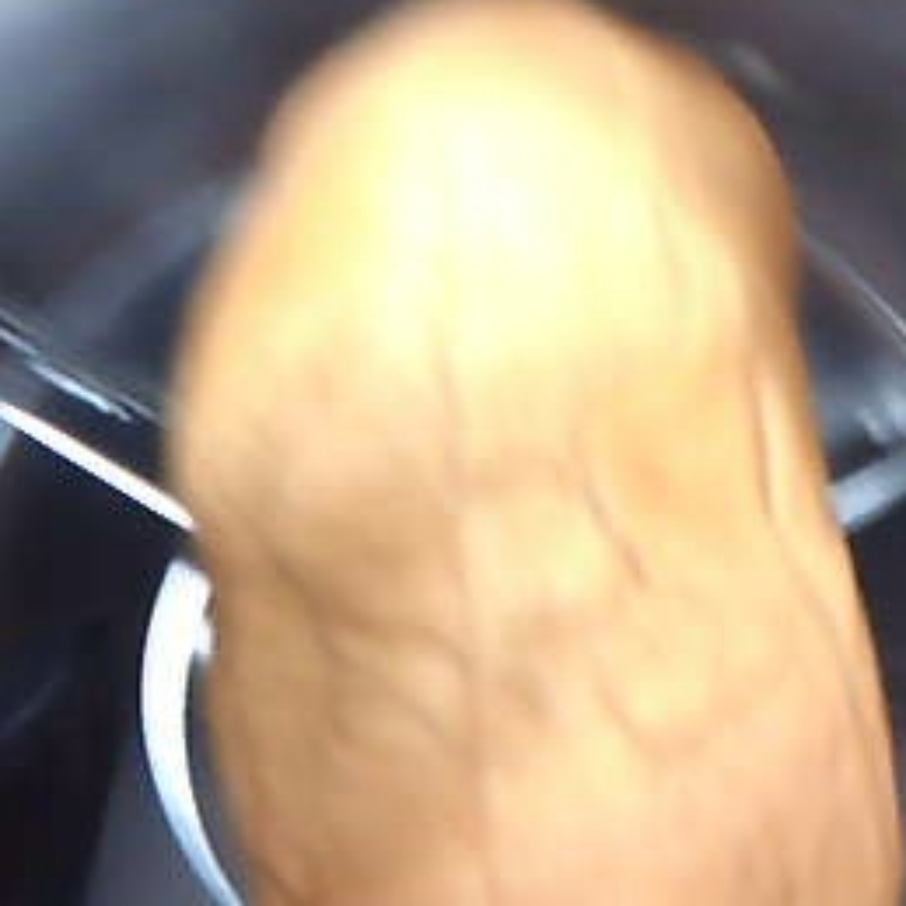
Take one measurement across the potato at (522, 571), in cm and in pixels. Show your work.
Real size ≈ 4.1 cm
Edges: (212, 618), (838, 525)
Size in the image = √((838 − 212)² + (618 − 525)²) = 633 px
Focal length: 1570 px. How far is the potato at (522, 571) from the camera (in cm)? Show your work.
Distance from the camera = focal length × real size / size in the image = 1570 × 4.1 / 633 = 10.2 cm
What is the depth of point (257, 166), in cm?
13.7
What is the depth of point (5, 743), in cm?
10.0
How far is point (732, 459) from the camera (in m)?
0.098
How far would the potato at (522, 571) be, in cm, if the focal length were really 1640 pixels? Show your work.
Distance from the camera = focal length × real size / size in the image = 1640 × 4.1 / 633 = 10.6 cm
